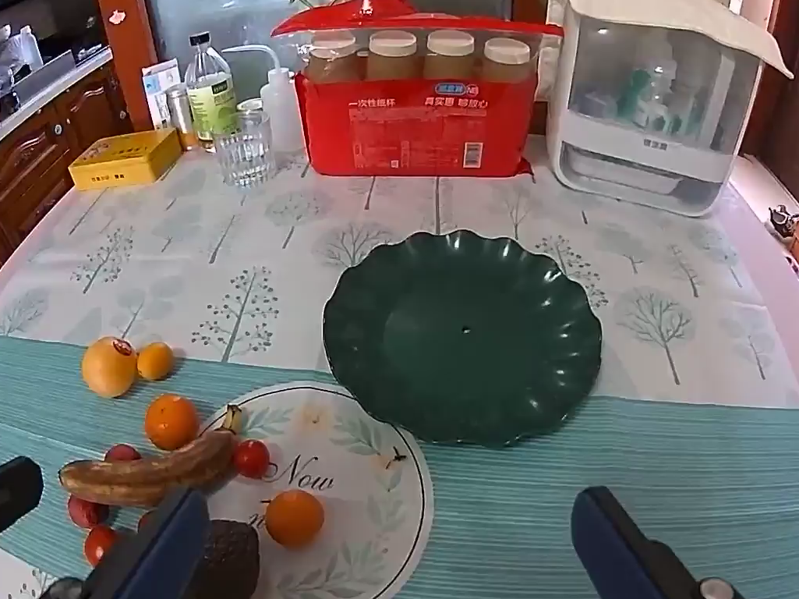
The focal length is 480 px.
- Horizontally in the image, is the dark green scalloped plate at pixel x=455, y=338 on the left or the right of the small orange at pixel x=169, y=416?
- Right
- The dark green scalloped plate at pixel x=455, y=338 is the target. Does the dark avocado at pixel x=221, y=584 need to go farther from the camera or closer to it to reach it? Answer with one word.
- Farther
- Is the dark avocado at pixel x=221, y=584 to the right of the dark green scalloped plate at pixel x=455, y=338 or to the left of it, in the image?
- Left
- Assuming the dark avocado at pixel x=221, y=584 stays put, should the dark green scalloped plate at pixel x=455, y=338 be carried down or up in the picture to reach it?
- Down
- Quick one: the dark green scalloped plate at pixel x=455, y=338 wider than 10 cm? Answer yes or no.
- Yes
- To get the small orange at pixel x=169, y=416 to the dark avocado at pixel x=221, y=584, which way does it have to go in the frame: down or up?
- Down
